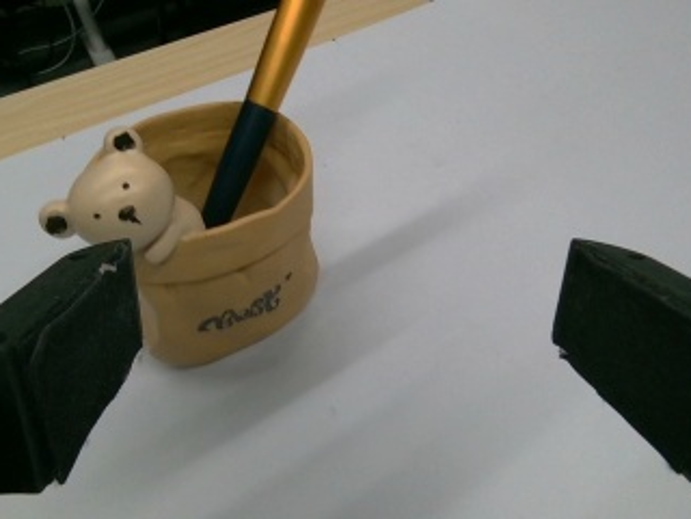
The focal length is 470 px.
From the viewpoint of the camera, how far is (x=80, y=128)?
315 millimetres

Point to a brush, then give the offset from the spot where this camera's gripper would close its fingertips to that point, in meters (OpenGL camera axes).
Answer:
(262,107), offset (-0.032, 0.056, -0.052)

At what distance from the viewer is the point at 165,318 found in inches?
6.29

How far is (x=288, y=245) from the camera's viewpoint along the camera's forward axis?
0.164 meters

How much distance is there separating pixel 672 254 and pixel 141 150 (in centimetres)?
24.2

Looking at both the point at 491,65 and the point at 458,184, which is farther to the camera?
the point at 491,65

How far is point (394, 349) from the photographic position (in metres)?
0.202

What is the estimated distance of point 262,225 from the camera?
0.482 ft

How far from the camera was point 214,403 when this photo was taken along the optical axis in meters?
0.185

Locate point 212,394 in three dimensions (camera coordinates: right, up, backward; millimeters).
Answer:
(-54, -55, -187)

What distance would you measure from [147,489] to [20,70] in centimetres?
171.0

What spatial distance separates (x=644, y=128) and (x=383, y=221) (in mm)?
176

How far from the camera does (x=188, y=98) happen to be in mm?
301

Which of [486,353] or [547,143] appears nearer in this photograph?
[486,353]

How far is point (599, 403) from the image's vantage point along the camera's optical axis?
0.192 meters

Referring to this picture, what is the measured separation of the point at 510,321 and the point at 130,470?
16.6 centimetres

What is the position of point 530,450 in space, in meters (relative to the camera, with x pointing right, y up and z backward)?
(0.069, -0.072, -0.180)

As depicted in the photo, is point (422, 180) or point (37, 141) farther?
point (37, 141)
